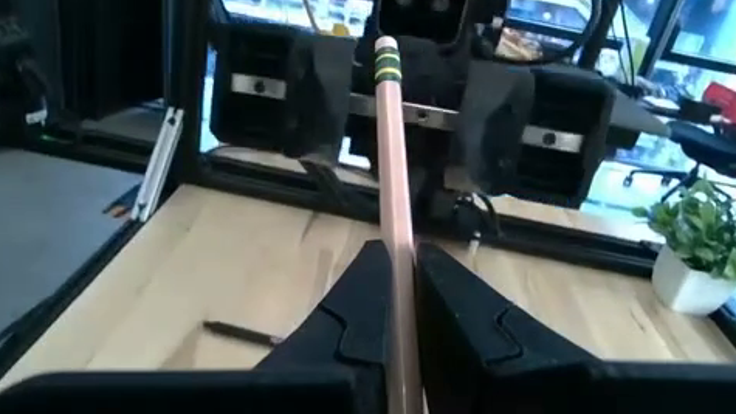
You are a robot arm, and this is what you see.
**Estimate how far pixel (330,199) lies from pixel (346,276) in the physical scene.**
Close to 62.0 centimetres.

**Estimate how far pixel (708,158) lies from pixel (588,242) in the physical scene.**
Close to 306.9 centimetres.

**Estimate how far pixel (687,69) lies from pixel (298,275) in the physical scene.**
Close to 383.3 centimetres.

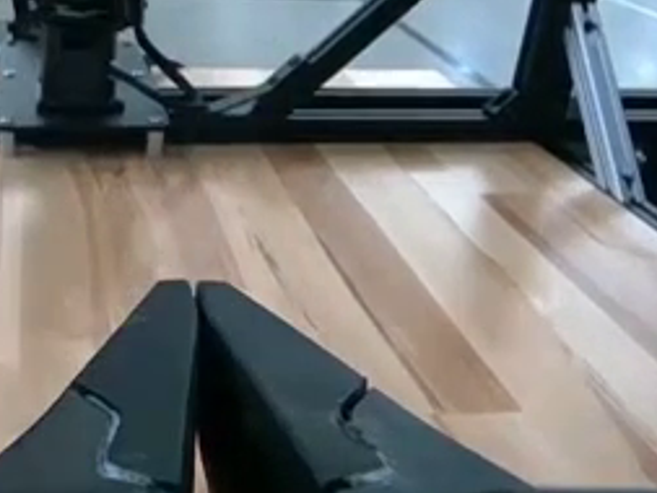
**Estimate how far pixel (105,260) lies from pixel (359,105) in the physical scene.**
Close to 29.8 centimetres.

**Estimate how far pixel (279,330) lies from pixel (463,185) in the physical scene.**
Close to 54.4 centimetres.

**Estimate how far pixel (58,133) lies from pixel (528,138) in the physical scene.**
Close to 36.9 centimetres.

